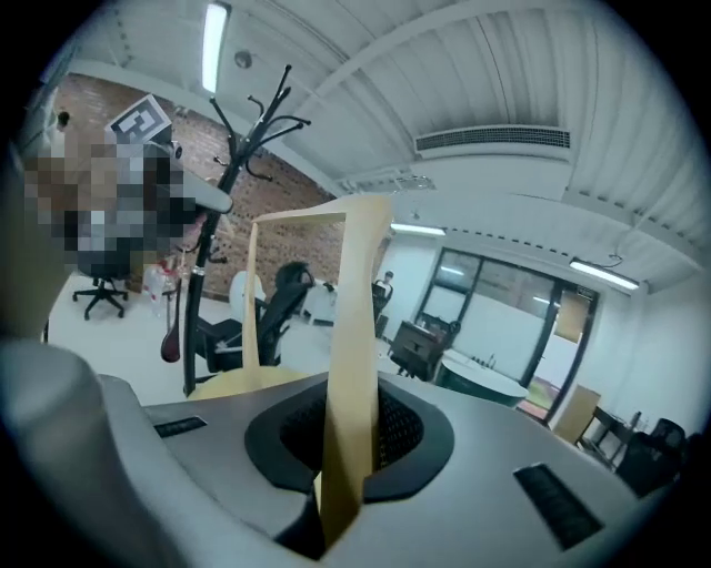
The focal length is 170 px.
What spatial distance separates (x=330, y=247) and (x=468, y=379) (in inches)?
140.45

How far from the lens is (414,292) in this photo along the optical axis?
4487mm

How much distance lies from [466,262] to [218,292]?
5562 millimetres

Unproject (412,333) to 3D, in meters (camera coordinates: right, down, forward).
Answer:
(1.208, 1.097, 3.279)

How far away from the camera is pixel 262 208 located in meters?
2.543

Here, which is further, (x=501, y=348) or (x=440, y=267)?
(x=440, y=267)

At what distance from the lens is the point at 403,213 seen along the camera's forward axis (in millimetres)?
4057

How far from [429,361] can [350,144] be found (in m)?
3.499

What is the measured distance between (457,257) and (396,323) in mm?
2491

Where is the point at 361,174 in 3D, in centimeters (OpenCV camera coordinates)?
(14.1, -192.4, 278.4)

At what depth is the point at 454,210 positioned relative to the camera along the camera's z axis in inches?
115.02

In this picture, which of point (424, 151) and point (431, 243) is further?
point (431, 243)

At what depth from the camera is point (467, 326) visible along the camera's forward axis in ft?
11.778

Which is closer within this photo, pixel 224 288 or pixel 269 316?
pixel 269 316

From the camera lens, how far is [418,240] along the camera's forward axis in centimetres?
478.8

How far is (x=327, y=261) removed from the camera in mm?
3827

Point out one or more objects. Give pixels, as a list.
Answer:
- hanger (356, 333)

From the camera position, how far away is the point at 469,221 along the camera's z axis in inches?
121.30
